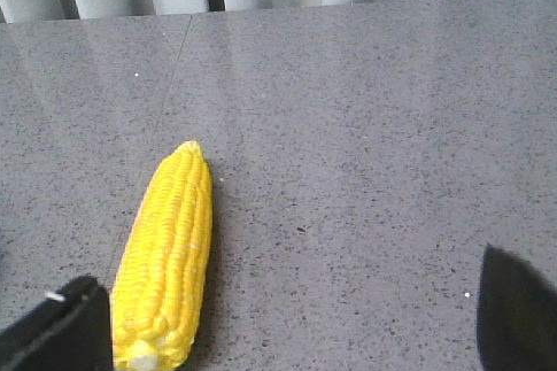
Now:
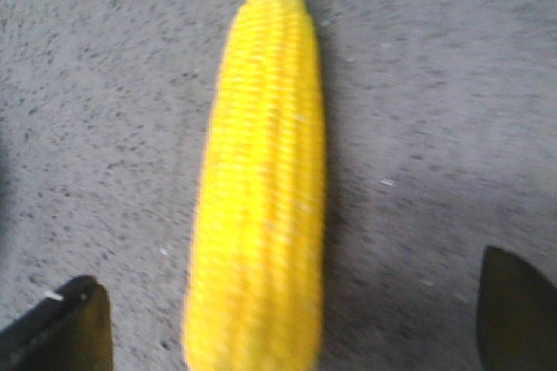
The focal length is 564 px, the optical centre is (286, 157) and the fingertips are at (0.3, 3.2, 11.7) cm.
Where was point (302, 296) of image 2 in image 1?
[186, 288]
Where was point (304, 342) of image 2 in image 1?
[186, 316]
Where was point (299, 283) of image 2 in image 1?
[184, 282]
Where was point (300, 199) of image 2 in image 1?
[190, 241]
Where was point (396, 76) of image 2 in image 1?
[266, 202]
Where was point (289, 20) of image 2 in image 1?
[193, 160]
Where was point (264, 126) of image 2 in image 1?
[170, 203]
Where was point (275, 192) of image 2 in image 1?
[173, 234]
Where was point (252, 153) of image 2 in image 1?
[160, 216]
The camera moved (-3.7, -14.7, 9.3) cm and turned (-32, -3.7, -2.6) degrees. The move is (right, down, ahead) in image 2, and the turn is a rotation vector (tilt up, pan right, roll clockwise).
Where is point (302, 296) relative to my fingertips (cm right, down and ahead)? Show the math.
Match in image 1: (186, 288)
Lens distortion: small
Without the rotation = (186, 288) rotated by (32, 3.7, 2.6) degrees = (223, -40)
Shift in y = -40 - 296 = -336 px
Pixels from centre = -40 - 157 = -197 px
Depth = (focal length · move down - pixels from centre · move ahead) / shift = (564 · (-14.7) - (-197) · 9.3) / (-336) = (-8290.8 - (-1832.1)) / (-336) = -6458.7 / (-336) = 19.2 cm
Right of the camera = (x - centre x) · depth / focal length = (302 - 286) · 19.2 / 564 = 0.5 cm
Down from the camera = (y - centre y) · depth / focal length = (296 - 157) · 19.2 / 564 = 4.7 cm
Offset = (right, down, depth) - fingertips = (0.5, 4.7, 19.2) - (0.3, 3.2, 11.7) = (0.2, 1.5, 7.5) cm
Between the fingers? no
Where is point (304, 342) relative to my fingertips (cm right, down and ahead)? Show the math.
Match in image 1: (186, 316)
Lens distortion: small
Without the rotation = (186, 316) rotated by (32, 3.7, 2.6) degrees = (224, -11)
Shift in y = -11 - 342 = -353 px
Pixels from centre = -11 - 157 = -168 px
Depth = (focal length · move down - pixels from centre · move ahead) / shift = (564 · (-14.7) - (-168) · 9.3) / (-353) = (-8290.8 - (-1562.4)) / (-353) = -6728.4 / (-353) = 19.1 cm
Right of the camera = (x - centre x) · depth / focal length = (304 - 286) · 19.1 / 564 = 0.6 cm
Down from the camera = (y - centre y) · depth / focal length = (342 - 157) · 19.1 / 564 = 6.3 cm
Offset = (right, down, depth) - fingertips = (0.6, 6.3, 19.1) - (0.3, 3.2, 11.7) = (0.3, 3.1, 7.4) cm
Between the fingers? no
